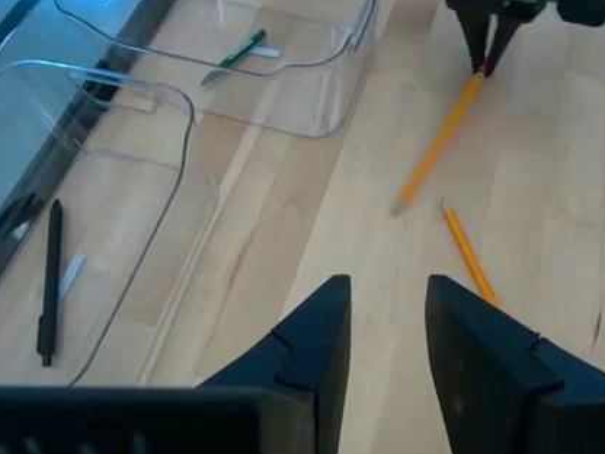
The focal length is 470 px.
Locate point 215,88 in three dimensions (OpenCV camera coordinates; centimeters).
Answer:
(-8.6, -14.0, 48.1)

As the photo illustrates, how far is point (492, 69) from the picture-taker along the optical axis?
434mm

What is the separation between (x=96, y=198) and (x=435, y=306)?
40.4 centimetres

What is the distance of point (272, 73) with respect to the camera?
0.481m

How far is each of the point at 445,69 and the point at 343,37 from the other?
114 millimetres

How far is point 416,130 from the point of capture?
1.425 feet

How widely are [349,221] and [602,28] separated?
1.144 ft

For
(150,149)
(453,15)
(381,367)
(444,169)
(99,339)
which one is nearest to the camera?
(381,367)

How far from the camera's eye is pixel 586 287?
353 millimetres

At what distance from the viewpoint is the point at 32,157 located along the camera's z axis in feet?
1.436

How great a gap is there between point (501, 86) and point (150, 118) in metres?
0.345

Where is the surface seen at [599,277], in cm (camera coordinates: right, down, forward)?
(23.8, 4.0, 35.5)

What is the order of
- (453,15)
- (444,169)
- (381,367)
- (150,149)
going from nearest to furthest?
(381,367) → (444,169) → (150,149) → (453,15)

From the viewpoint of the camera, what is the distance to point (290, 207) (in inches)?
16.34

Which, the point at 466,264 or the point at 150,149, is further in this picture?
the point at 150,149

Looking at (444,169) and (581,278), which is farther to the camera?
(444,169)

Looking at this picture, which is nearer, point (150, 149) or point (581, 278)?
point (581, 278)

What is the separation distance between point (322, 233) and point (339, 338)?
32.3cm

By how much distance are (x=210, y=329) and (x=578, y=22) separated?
376 millimetres

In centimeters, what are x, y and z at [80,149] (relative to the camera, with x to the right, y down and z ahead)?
(-20.8, -7.4, 46.5)

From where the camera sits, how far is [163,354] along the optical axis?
373mm

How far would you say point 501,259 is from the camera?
372 mm

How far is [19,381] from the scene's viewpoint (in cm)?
37.7
